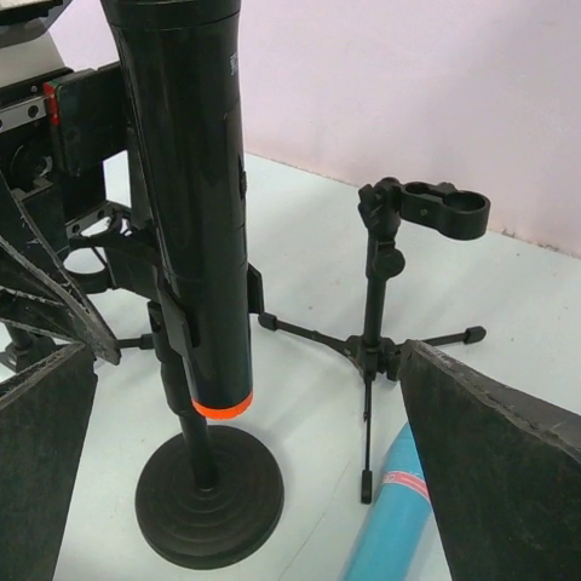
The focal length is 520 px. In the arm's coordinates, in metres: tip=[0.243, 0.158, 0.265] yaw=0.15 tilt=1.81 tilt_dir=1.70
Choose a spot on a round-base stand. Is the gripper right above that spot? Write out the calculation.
Round-base stand: at (207, 527)
Where the gripper would land: below the image
Offset right in the image ≈ -0.048 m
Offset up in the image ≈ 0.081 m
Image right, in the arm's axes = (cos(yaw), sin(yaw)) = (cos(0.15), sin(0.15)) = (0.989, 0.149)
Image up, in the arm's axes = (-sin(yaw), cos(yaw)) = (-0.149, 0.989)
Move = offset right × image right + offset up × image up = -0.048 × (0.989, 0.149) + 0.081 × (-0.149, 0.989) = (-0.060, 0.073) m
Goal = tip + move = (0.243, 0.158) + (-0.060, 0.073) = (0.183, 0.231) m
Distance to move = √((-0.060)² + 0.073²) = 0.094 m
Lined up (within 0.02 m)? 0.094 ≥ 0.02, so no
